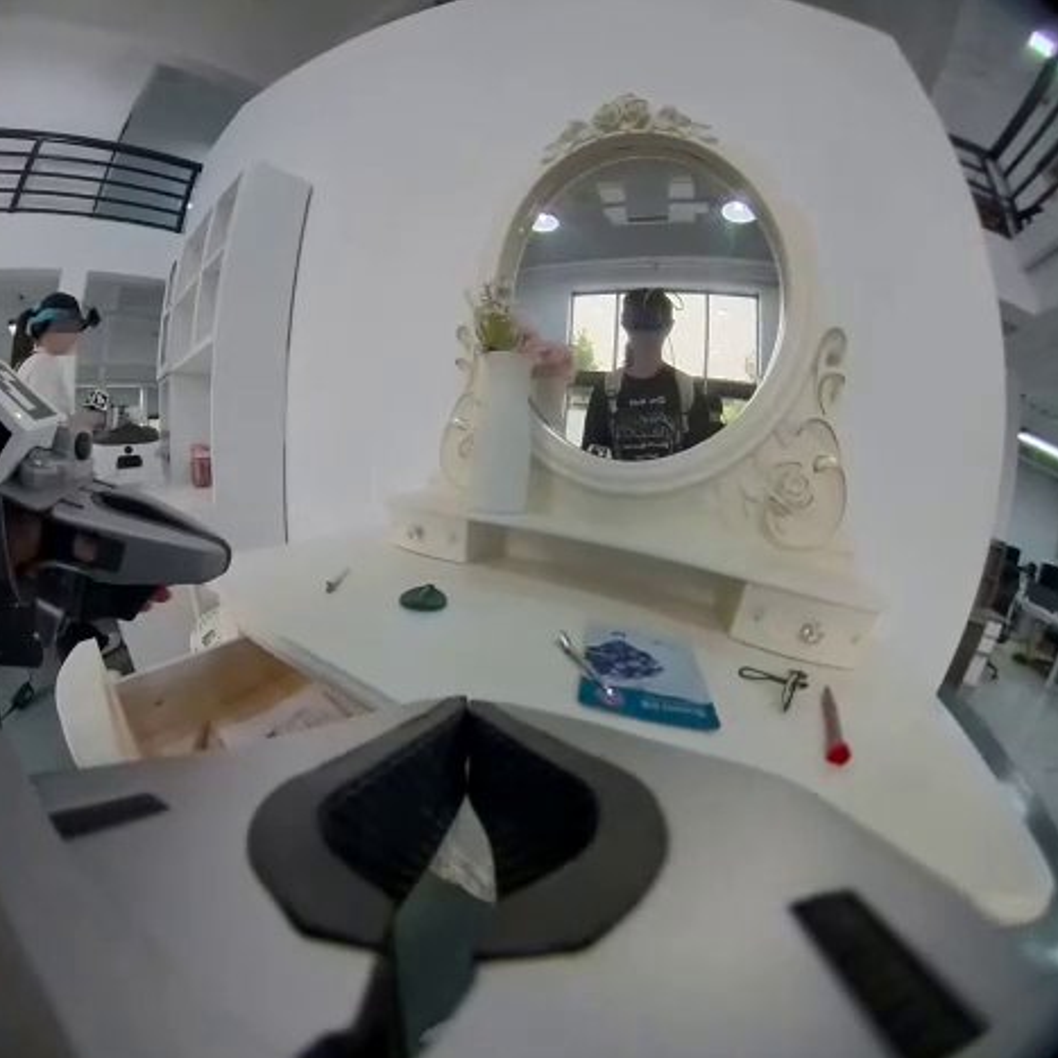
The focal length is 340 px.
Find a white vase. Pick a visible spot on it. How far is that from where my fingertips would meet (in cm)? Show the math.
Where the fingertips would meet: at (459, 699), depth ≈ 10.7 cm
White vase: at (504, 415), depth ≈ 47.4 cm
Ahead = object depth − fingertip depth = 47.4 − 10.7 = 36.7 cm
Right of the fingertips ≈ 4.1 cm
Down from the fingertips ≈ -23.2 cm
Straight-line distance = √(ahead² + right² + down²) = √(36.7² + 4.1² + (-23.2)²) = 43.6 cm
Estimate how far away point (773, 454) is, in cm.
36.1
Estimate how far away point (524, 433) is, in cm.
48.2
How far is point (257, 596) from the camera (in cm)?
36.3
